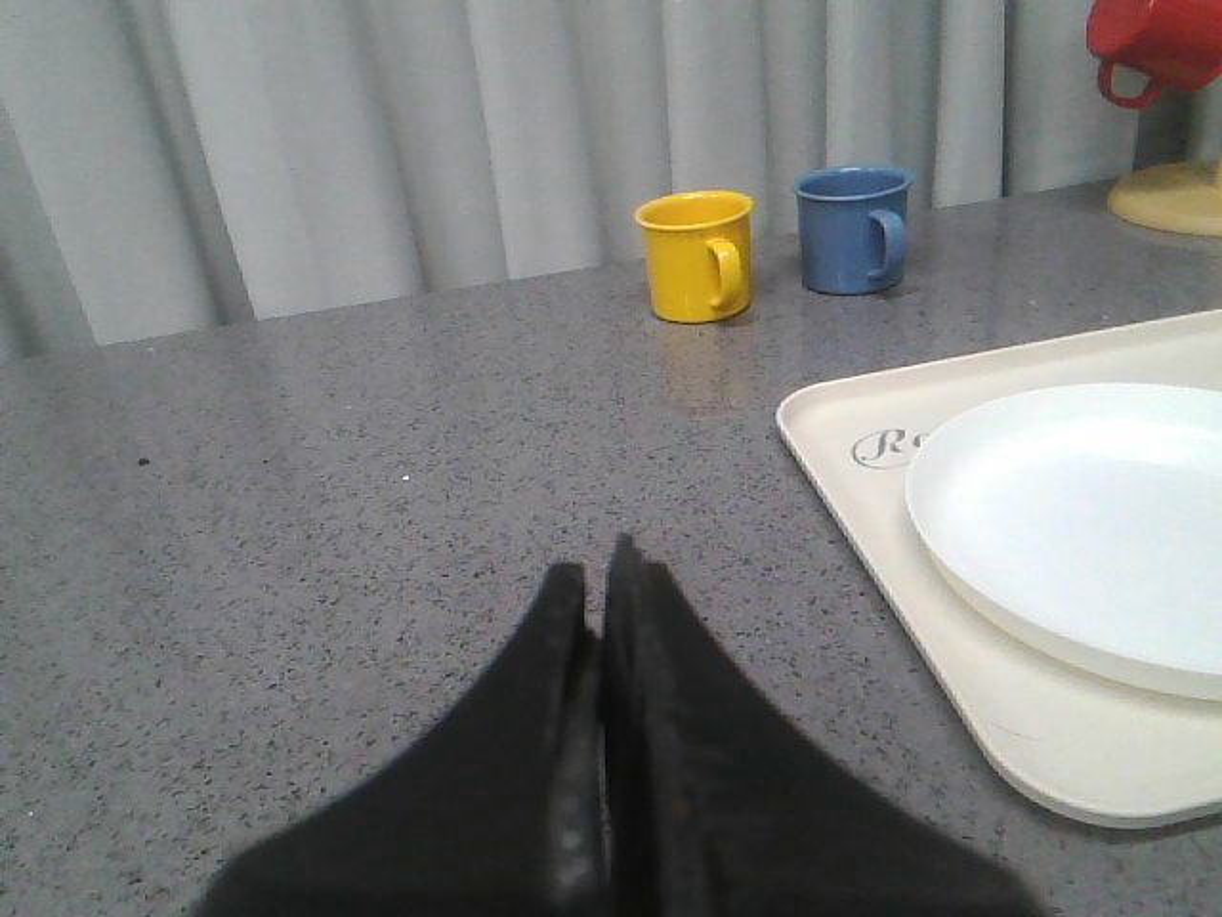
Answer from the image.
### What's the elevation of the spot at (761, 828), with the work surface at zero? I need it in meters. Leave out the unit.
0.182

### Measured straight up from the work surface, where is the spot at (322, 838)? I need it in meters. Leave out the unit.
0.187

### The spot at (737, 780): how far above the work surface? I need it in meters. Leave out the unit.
0.180

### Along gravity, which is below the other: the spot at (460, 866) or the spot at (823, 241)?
spot at (823, 241)

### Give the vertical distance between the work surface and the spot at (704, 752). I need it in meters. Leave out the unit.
0.179

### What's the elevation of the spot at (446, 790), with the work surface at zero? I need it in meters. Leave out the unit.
0.183

